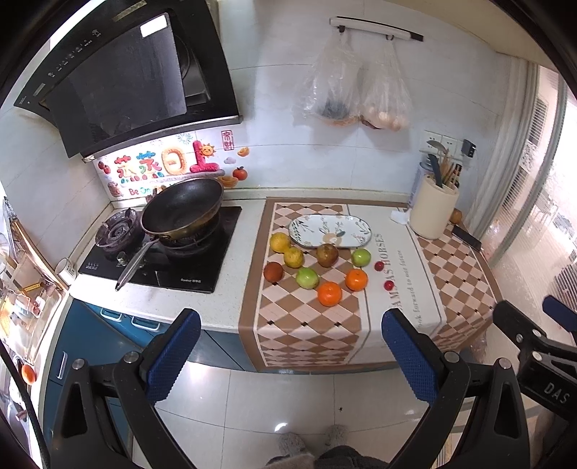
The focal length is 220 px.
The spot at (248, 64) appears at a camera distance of fifty-three centimetres.
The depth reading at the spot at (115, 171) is eighty-one centimetres.
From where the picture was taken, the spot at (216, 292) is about sixty centimetres away.
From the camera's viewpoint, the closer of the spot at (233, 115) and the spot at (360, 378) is the spot at (233, 115).
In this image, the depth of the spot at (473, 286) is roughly fifty-six centimetres.
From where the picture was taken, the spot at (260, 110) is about sixty-six centimetres away.
